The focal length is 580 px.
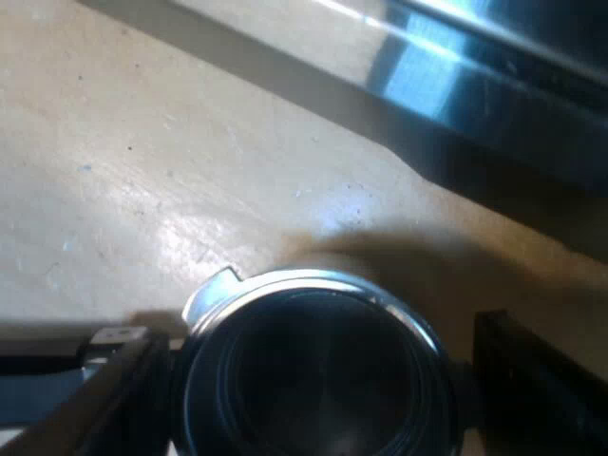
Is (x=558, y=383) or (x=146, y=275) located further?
(x=146, y=275)

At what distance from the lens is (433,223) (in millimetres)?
146

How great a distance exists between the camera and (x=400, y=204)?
147mm

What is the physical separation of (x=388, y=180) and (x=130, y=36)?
7.9cm

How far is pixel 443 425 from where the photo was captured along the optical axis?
0.380ft

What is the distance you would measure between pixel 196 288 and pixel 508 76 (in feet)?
0.341

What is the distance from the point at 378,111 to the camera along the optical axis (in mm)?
100

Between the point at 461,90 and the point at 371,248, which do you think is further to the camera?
the point at 371,248

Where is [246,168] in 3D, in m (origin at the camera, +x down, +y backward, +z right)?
(-0.019, -0.154, -0.018)

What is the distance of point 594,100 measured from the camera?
0.272ft

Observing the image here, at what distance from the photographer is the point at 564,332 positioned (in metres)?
0.143

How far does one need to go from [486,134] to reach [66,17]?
4.89 inches

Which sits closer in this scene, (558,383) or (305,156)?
(558,383)

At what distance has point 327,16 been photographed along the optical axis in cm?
9.1

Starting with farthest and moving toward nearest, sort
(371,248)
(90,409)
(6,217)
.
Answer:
(6,217), (371,248), (90,409)

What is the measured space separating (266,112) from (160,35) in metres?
0.035

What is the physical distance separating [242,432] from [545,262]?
0.083 metres

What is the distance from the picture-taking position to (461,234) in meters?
0.145

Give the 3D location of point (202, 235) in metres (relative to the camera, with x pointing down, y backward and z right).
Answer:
(-0.001, -0.159, -0.030)

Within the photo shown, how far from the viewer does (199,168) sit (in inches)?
6.17

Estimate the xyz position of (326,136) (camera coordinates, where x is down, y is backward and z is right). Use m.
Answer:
(-0.026, -0.149, 0.004)

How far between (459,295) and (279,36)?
8.2cm

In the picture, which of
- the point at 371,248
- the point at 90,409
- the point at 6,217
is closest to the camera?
the point at 90,409
